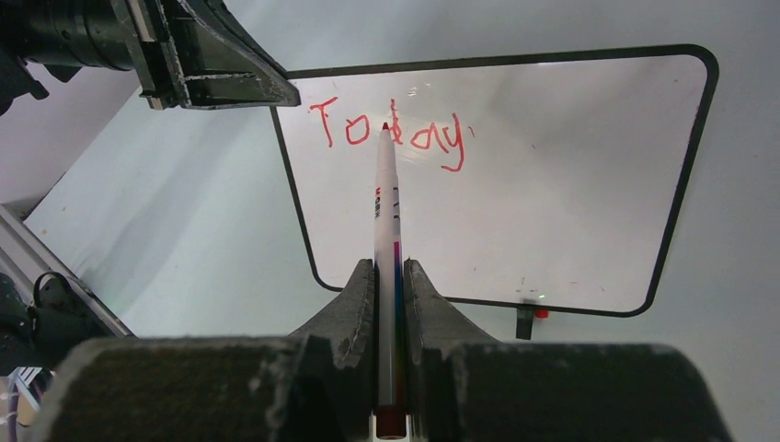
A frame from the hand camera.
Question: Along whichever side is longest, how long is the board? A rough figure will do.
Answer: I'd put the board at 12 inches.

Question: What's the z-distance of the marker from the camera? A rough figure will do.
Answer: Roughly 5 inches from the viewpoint.

